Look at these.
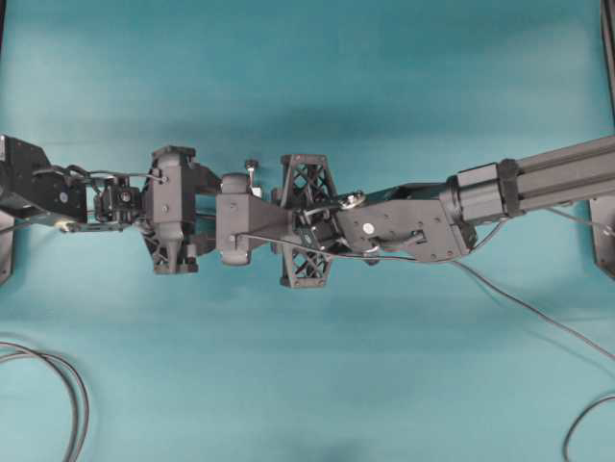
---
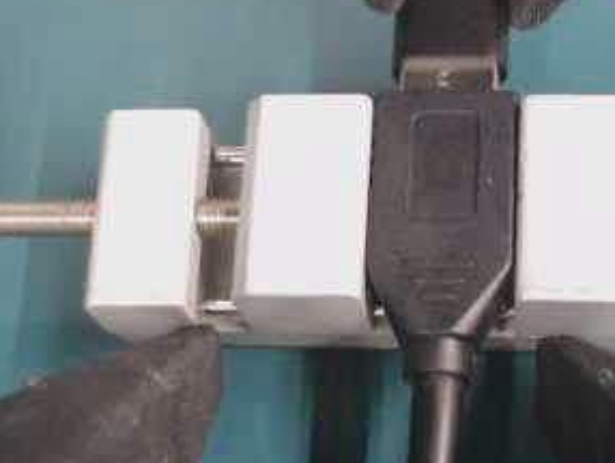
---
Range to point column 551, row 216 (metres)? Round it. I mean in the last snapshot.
I'd estimate 0.15 metres.
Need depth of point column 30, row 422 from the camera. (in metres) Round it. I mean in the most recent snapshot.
It's about 0.09 metres away.
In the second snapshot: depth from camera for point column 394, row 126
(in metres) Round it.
That's 0.15 metres.
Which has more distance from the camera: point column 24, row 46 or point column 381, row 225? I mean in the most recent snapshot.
That would be point column 24, row 46.
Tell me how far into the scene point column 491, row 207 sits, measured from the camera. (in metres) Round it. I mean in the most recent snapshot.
Depth: 0.15 metres.
